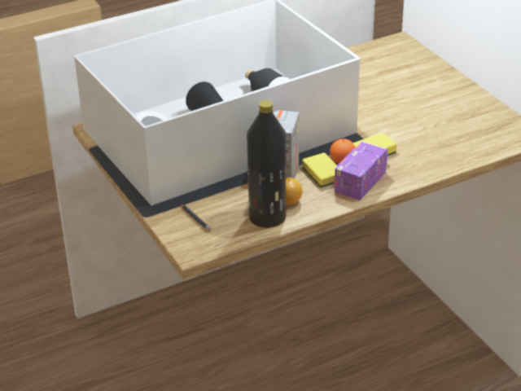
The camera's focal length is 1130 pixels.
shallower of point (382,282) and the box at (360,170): the box at (360,170)
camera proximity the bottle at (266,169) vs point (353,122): the bottle at (266,169)
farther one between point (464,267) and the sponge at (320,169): point (464,267)
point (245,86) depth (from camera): 10.3 feet
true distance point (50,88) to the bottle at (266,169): 2.9 feet
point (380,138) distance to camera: 9.4 feet
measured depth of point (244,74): 10.4 feet
